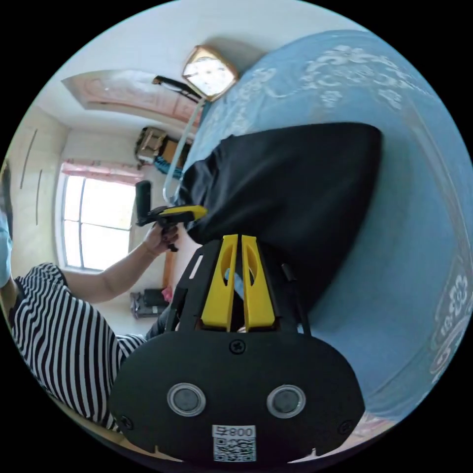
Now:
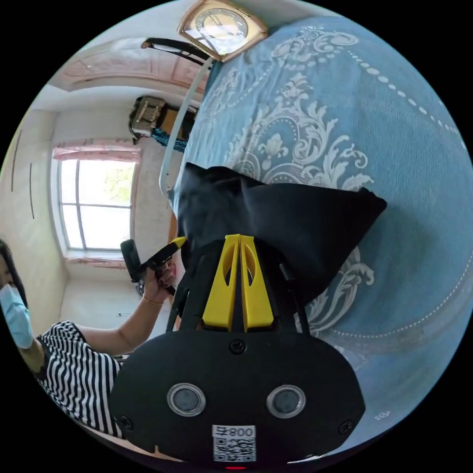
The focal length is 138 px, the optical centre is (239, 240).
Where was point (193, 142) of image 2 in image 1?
[191, 159]
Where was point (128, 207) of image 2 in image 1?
[128, 229]
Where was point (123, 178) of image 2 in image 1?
[125, 202]
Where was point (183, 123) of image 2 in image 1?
[182, 154]
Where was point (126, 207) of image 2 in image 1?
[126, 230]
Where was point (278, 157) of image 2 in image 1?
hidden
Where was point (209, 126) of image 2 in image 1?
[202, 146]
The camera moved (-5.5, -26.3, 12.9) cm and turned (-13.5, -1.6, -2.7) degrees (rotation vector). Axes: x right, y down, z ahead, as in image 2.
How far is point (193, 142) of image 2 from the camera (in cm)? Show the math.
Match in image 1: (191, 159)
Lens distortion: too large to triangulate
Depth by eye ≈ 49.3 cm
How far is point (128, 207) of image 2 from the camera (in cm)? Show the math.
Match in image 1: (128, 229)
Lens distortion: too large to triangulate
Depth by eye ≈ 251.0 cm
